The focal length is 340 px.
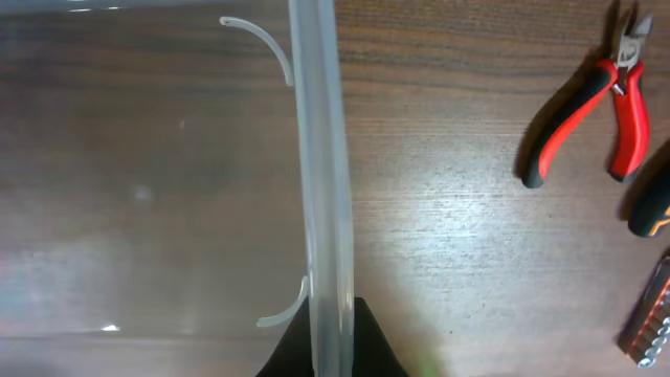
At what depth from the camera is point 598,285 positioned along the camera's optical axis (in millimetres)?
293

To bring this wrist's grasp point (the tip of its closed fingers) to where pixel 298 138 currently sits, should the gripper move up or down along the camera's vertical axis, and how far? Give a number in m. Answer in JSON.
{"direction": "up", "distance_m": 0.064}

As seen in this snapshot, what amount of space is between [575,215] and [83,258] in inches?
13.86

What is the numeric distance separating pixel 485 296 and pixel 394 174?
0.148 m

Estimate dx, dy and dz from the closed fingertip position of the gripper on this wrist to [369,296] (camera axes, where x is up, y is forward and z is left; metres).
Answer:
(-0.052, 0.175, -0.030)

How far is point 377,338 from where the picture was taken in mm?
68

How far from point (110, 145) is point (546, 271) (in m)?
0.330

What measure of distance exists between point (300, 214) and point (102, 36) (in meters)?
0.145

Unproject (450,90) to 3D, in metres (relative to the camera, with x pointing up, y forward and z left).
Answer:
(0.057, 0.199, -0.070)

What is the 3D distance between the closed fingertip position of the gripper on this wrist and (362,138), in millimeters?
131

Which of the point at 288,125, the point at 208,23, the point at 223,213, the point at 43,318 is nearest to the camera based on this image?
the point at 208,23

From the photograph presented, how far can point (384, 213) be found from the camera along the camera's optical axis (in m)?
0.234

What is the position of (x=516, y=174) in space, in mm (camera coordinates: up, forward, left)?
(9, 231, -126)

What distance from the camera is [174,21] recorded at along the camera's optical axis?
0.169 m

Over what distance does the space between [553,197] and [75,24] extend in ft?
1.011

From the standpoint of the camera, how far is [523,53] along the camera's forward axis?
19.3 centimetres

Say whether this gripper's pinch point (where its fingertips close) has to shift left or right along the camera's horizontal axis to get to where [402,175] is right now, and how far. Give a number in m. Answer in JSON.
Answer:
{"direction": "right", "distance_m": 0.046}

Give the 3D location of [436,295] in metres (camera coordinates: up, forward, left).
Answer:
(-0.089, 0.277, -0.085)

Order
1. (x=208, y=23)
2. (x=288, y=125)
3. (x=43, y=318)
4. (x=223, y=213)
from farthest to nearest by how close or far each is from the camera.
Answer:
(x=43, y=318)
(x=223, y=213)
(x=288, y=125)
(x=208, y=23)

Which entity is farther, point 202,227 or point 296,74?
point 202,227

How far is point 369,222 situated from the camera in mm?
236

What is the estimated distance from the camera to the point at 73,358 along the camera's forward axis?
26.6 centimetres

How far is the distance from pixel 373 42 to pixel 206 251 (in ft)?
0.562

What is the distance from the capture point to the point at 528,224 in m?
0.252

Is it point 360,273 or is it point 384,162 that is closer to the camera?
point 384,162

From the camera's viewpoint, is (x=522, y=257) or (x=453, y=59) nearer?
(x=453, y=59)

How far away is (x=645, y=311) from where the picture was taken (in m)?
0.307
